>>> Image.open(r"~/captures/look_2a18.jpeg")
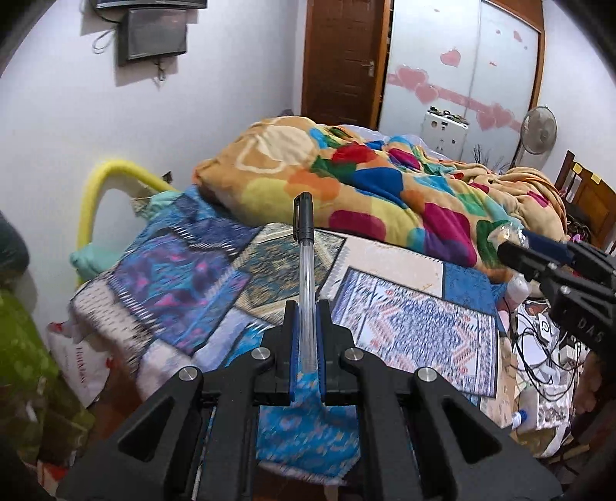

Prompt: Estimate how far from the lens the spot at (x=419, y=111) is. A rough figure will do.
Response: The spot at (x=419, y=111) sits about 1645 millimeters away.

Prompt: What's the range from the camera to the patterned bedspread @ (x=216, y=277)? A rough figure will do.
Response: 395 millimeters.

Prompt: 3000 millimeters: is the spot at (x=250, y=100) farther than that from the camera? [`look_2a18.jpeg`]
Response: no

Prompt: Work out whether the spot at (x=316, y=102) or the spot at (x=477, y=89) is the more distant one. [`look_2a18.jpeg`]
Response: The spot at (x=316, y=102) is further.

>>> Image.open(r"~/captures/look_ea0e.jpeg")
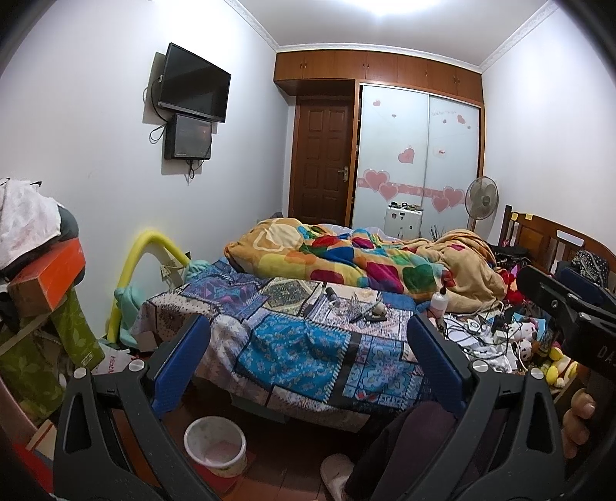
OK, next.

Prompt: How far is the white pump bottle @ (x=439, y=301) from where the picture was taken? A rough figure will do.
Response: The depth is 770 millimeters.

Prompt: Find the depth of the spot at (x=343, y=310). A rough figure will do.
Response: It's about 723 millimeters away.

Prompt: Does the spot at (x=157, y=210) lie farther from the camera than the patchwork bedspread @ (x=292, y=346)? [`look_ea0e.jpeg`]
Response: yes

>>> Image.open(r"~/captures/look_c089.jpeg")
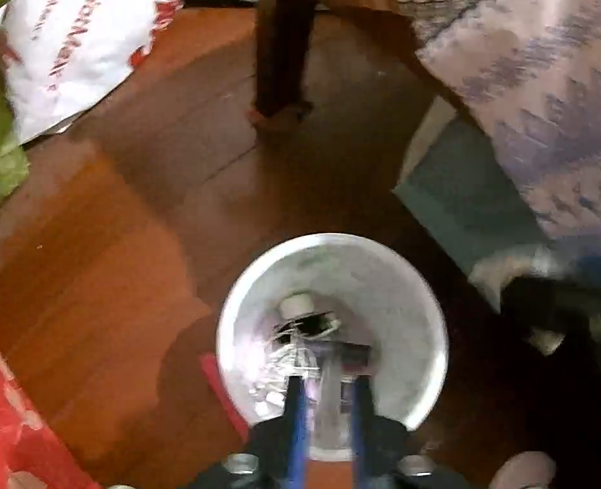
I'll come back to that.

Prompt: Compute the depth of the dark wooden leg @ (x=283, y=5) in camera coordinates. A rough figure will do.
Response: Around 373 millimeters.

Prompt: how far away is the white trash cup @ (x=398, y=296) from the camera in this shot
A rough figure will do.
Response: The white trash cup @ (x=398, y=296) sits about 345 millimeters away.

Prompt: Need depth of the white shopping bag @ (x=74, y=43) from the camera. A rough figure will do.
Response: Around 468 millimeters.

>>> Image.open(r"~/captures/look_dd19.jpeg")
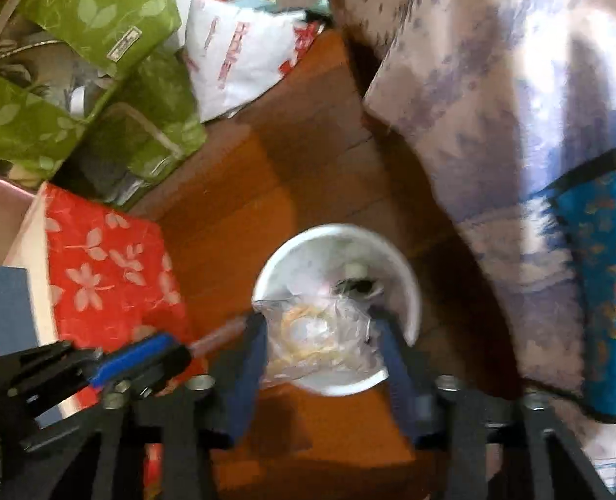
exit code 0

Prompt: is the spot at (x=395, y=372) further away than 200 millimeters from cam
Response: no

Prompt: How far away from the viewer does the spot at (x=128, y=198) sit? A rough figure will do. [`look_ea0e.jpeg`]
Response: 978 millimeters.

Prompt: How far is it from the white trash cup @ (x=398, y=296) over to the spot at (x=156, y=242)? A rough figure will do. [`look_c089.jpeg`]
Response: It's about 333 millimeters.

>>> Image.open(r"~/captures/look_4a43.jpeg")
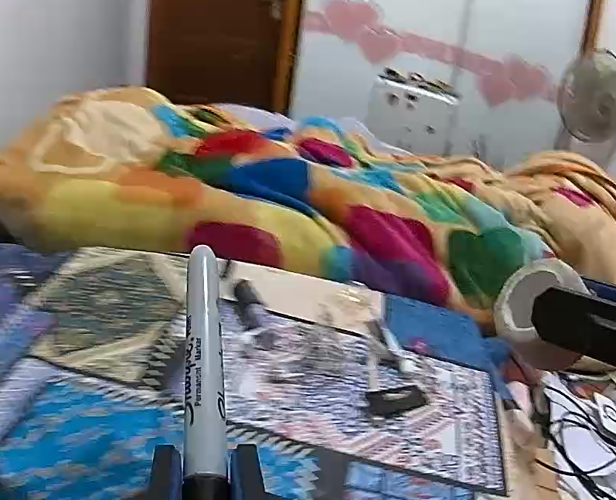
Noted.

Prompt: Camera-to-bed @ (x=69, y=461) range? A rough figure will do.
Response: It's 302 millimeters away.

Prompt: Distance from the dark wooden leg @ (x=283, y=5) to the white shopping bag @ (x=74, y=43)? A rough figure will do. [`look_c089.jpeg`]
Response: It comes to 338 millimeters.

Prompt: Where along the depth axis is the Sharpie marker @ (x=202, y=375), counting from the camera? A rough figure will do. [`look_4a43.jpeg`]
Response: Roughly 125 millimeters.

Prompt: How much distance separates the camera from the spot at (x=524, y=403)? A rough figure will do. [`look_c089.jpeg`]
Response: Around 471 millimeters.

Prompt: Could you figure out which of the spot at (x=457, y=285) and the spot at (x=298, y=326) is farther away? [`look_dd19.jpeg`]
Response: The spot at (x=457, y=285) sits farther back.

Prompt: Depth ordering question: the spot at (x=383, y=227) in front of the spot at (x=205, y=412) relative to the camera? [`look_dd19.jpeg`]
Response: no

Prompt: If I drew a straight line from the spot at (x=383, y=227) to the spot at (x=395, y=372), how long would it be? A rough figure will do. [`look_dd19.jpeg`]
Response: About 439 millimeters, straight-line.

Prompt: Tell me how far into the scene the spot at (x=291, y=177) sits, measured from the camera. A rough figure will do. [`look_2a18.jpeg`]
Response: The camera is 589 millimeters from the spot at (x=291, y=177).

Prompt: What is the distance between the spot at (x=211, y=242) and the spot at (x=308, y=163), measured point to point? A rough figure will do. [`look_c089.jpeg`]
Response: It's about 182 millimeters.

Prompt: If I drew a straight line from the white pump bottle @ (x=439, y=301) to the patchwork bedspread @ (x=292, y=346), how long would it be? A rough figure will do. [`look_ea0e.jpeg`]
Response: Best guess: 569 millimeters.

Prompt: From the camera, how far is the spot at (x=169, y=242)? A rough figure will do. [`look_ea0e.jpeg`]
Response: It's roughly 1294 millimeters from the lens.

